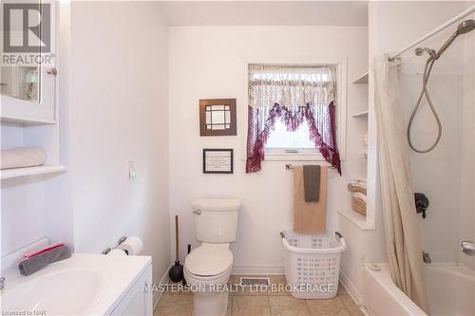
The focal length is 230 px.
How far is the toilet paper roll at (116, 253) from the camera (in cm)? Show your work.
Opposite edges: (106, 254), (128, 254)
Actual span ≈ 10.5 cm
Apparent span = 128 − 106 = 22 px
Distance from the camera = focal length × actual span / apparent span = 230 × 10.5 / 22 = 109.8 cm
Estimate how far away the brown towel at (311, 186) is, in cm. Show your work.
Opposite edges: (311, 165), (311, 202)
Actual span ≈ 33.7 cm
Apparent span = 202 − 165 = 37 px
Distance from the camera = focal length × actual span / apparent span = 230 × 33.7 / 37 = 209.5 cm
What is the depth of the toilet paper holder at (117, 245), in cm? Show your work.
Opposite edges: (102, 252), (129, 252)
Actual span ≈ 15.1 cm
Apparent span = 129 − 102 = 27 px
Distance from the camera = focal length × actual span / apparent span = 230 × 15.1 / 27 = 128.6 cm
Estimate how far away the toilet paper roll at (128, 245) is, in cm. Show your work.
Opposite edges: (117, 246), (143, 245)
Actual span ≈ 14.3 cm
Apparent span = √((143 − 117)² + (246 − 245)²) = 26 px
Distance from the camera = focal length × actual span / apparent span = 230 × 14.3 / 26 = 126.5 cm
